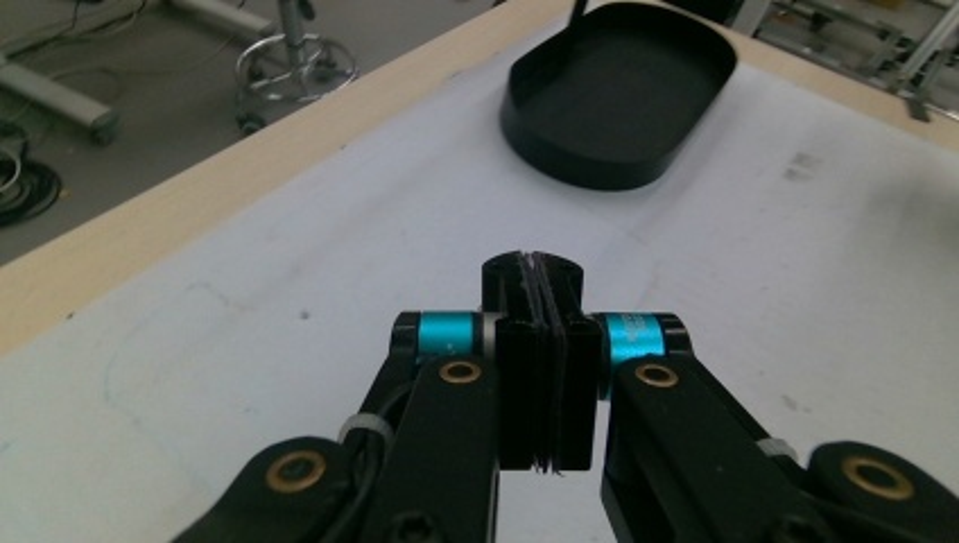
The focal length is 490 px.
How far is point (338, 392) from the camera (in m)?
0.253
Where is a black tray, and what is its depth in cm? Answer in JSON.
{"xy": [618, 100], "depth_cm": 45.4}
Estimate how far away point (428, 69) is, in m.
0.484
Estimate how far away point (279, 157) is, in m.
0.383
